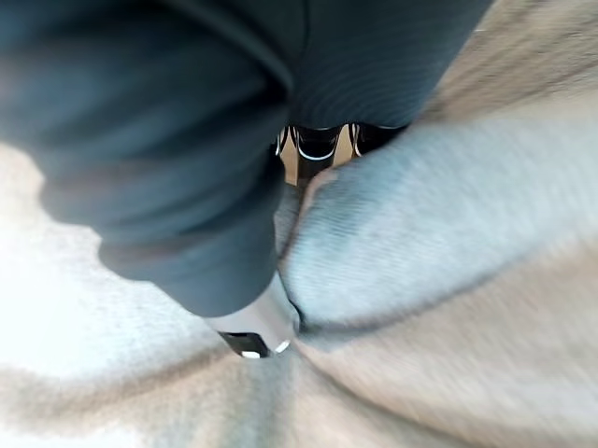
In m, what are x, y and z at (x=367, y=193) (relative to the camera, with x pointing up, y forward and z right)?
(0.013, 0.088, 0.024)

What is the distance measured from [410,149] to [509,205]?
0.06 metres

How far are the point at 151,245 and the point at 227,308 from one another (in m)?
0.03

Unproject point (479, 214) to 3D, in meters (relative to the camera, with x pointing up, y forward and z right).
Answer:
(0.008, 0.110, 0.073)

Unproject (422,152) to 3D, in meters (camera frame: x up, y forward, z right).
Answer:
(0.026, 0.088, 0.040)

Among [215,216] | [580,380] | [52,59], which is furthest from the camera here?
[580,380]

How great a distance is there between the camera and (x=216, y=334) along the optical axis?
4.03 inches

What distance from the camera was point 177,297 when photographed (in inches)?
2.70

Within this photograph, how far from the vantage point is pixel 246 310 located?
7.7cm

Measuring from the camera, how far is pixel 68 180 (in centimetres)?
4.3

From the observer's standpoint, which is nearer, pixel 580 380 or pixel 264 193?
pixel 264 193

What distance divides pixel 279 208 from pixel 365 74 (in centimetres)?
4.9

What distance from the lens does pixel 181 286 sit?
0.205 feet

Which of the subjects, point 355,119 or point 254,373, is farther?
point 254,373

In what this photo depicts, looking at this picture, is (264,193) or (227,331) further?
(227,331)

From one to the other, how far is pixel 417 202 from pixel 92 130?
8.4 cm

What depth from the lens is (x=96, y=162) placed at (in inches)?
1.62

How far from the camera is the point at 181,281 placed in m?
0.06

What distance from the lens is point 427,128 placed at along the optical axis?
91 millimetres

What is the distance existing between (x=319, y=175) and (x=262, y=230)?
0.135 ft

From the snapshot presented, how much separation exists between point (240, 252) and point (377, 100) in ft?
0.15

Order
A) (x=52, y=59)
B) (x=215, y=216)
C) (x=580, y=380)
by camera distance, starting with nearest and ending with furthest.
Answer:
1. (x=52, y=59)
2. (x=215, y=216)
3. (x=580, y=380)

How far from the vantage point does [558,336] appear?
0.289ft
